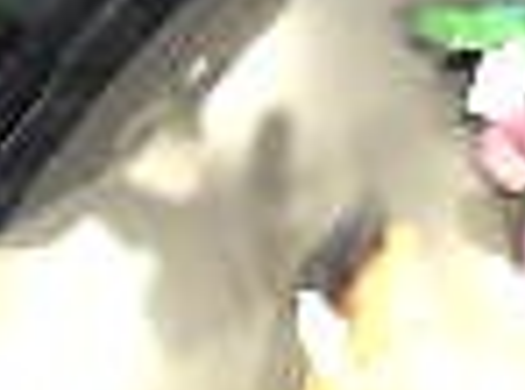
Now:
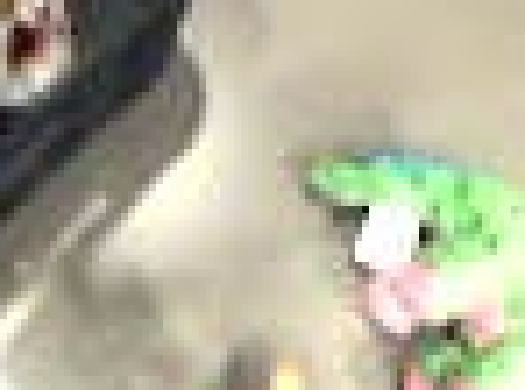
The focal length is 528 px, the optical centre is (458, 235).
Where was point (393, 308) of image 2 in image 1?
[510, 159]
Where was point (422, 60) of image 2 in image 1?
out of view
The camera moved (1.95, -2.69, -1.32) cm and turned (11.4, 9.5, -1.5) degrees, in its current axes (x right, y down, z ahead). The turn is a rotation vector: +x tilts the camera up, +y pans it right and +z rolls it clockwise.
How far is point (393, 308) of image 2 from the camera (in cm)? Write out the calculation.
Same point in image 1: (510, 159)
Lens distortion: small
Corrected for the turn = (510, 159) rotated by (-11.4, -9.5, 1.5) degrees = (422, 265)
Shift in y = 265 - 308 = -43 px
Pixels from centre = 265 - 235 = 30 px
Depth = (focal length * move down - pixels from centre * move ahead) / shift = (528 * (-2.69) - 30 * (-1.32)) / (-43) = (-1420.32 - (-39.6)) / (-43) = -1380.72 / (-43) = 32.1 cm
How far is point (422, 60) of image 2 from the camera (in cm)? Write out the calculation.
Same point in image 1: out of view, so can't triangulate
Estimated depth ≈ 37.0 cm
